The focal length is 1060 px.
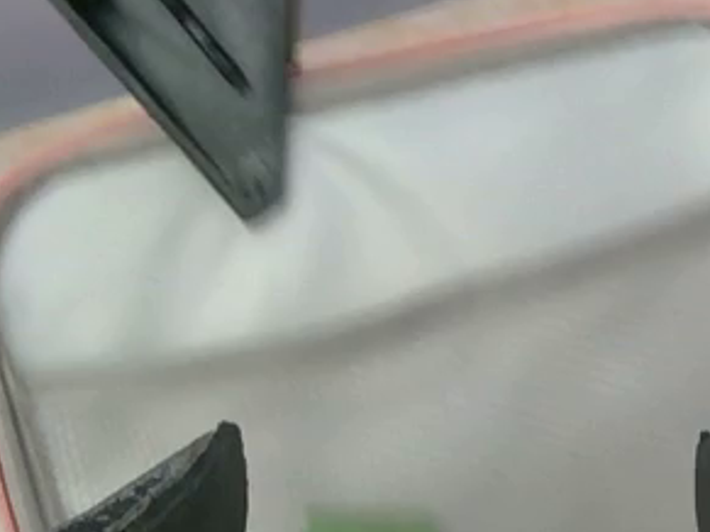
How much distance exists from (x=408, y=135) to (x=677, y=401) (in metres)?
0.104

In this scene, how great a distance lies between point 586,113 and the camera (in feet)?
0.943

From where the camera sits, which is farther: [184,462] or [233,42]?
[233,42]

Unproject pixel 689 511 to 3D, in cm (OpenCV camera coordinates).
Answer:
(9.4, 6.9, 28.5)

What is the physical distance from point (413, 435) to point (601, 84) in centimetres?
11.0

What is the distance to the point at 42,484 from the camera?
29.8 cm

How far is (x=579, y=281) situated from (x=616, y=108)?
0.049 metres

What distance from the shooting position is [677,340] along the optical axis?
28.3cm

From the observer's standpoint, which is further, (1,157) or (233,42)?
(1,157)

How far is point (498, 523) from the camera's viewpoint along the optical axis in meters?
0.288

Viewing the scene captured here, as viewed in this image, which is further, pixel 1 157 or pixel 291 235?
pixel 1 157

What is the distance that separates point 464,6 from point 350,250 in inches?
16.81

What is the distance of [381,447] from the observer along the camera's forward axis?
11.45 inches

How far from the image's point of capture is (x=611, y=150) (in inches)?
11.22

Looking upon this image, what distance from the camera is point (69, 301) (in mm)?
298

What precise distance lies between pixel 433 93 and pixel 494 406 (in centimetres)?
8.8

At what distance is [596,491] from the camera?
0.286 metres

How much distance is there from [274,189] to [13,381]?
3.45 inches

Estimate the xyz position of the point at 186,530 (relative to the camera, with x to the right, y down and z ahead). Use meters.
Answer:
(-0.018, 0.030, 0.120)

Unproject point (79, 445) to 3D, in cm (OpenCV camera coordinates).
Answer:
(-7.4, 4.9, 29.9)

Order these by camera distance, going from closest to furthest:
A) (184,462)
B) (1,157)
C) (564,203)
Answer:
(184,462) < (564,203) < (1,157)

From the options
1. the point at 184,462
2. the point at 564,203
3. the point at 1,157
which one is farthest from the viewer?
the point at 1,157

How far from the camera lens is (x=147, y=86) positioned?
29.1 cm
